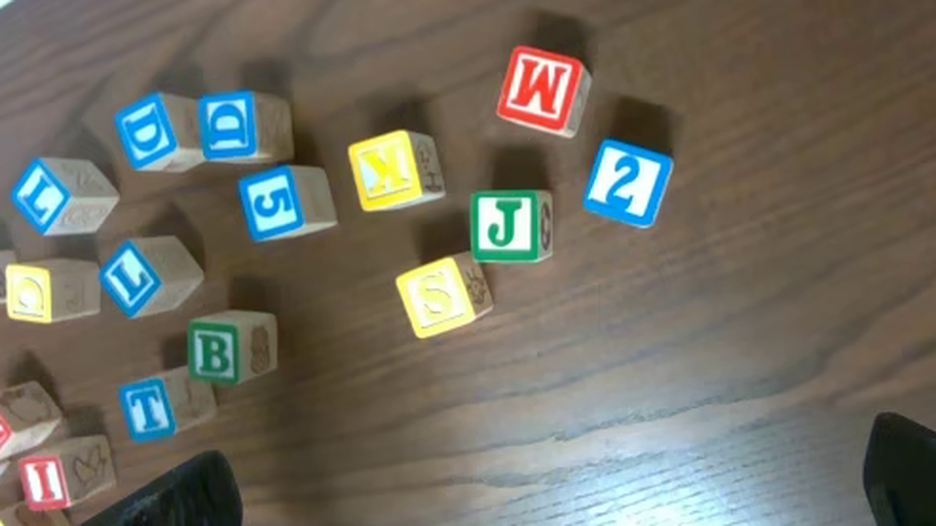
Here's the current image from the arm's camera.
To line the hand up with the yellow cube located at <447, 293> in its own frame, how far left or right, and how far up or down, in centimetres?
Aligning the claw with the yellow cube located at <447, 293> in the gripper's frame takes 3.8 cm to the left and 5.5 cm down.
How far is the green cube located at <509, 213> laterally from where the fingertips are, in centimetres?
About 1.0 cm to the left, I think.
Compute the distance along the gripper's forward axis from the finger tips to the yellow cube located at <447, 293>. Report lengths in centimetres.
The yellow cube located at <447, 293> is 16.9 cm ahead.
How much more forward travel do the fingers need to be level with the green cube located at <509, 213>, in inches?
6.8 in ahead.
